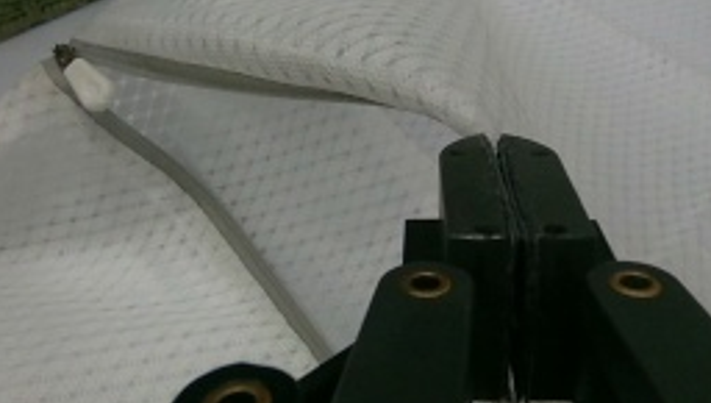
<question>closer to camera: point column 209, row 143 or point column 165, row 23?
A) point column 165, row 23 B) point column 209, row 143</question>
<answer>A</answer>
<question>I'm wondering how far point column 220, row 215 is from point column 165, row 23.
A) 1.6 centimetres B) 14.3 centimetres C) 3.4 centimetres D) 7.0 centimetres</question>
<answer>D</answer>
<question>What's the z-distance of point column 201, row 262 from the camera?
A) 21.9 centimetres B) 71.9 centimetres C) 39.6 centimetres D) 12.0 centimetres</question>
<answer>A</answer>
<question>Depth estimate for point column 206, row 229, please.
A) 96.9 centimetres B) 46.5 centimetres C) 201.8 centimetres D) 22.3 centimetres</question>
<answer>D</answer>
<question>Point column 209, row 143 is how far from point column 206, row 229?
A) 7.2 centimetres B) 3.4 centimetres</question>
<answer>B</answer>
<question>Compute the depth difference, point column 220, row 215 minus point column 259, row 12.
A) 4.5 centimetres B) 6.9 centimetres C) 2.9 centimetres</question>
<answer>A</answer>
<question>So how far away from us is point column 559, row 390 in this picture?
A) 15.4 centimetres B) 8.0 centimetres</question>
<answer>B</answer>
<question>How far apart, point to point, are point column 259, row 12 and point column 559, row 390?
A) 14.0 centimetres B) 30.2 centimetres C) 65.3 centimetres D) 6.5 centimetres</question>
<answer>A</answer>
